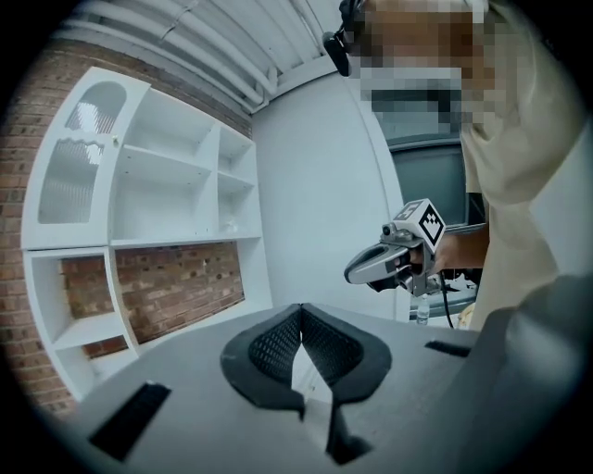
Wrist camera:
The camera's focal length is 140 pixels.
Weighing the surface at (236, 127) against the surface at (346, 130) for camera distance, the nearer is the surface at (346, 130).
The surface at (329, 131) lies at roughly 984 millimeters from the camera.
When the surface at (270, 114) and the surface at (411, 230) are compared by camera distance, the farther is the surface at (270, 114).
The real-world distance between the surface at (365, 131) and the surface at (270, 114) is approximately 1070 millimeters.
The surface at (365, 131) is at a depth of 865 millimeters.
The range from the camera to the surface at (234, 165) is 953 millimeters.
